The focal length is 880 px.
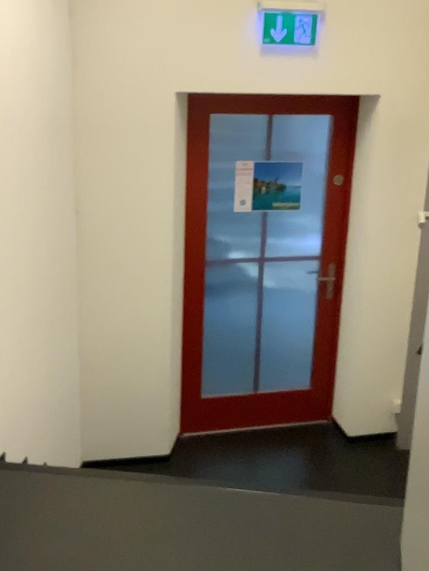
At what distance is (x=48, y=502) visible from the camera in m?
2.80

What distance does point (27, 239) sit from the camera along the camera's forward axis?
12.6 feet

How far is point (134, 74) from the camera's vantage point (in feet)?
14.5

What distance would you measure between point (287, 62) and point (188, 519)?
2.72 meters

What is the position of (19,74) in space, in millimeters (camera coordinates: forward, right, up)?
(3673, -799, 866)

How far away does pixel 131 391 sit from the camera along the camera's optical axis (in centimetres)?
494

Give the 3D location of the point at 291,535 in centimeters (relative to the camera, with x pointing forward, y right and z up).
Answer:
(265, 23, -76)

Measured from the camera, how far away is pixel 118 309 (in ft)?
15.6

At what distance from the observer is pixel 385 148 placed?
4.95 metres

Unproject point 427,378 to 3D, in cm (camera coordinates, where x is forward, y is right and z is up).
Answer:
(202, 49, -22)

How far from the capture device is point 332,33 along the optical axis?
15.3 feet

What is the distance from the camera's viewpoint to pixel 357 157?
498 centimetres

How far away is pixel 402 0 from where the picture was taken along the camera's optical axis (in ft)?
15.4
